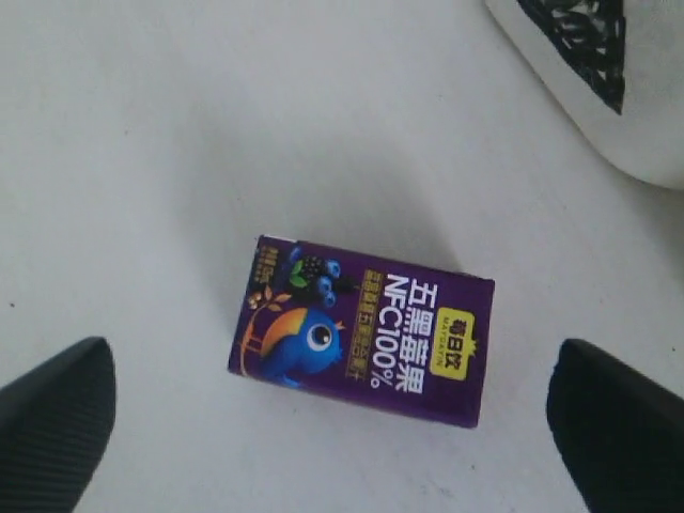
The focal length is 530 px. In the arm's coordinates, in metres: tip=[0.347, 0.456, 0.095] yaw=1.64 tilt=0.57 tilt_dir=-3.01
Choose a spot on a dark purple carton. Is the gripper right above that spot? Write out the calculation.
Dark purple carton: at (381, 333)
Spot straight below the gripper: (341, 364)
Gap right in the image: about 0.013 m
Gap up in the image: about 0.011 m
Image right, in the arm's axes = (cos(yaw), sin(yaw)) = (cos(1.64), sin(1.64)) = (-0.069, 0.998)
Image up, in the arm's axes = (-sin(yaw), cos(yaw)) = (-0.998, -0.069)
Move = gap right * image right + gap up * image up = 0.013 * (-0.069, 0.998) + 0.011 * (-0.998, -0.069) = (-0.012, 0.012) m
New position = tip + move = (0.347, 0.456) + (-0.012, 0.012) = (0.335, 0.468) m
Length of the move = sqrt((-0.012)^2 + 0.012^2) = 0.017 m
Lined up (within 0.02 m)? 0.017 < 0.02, so yes
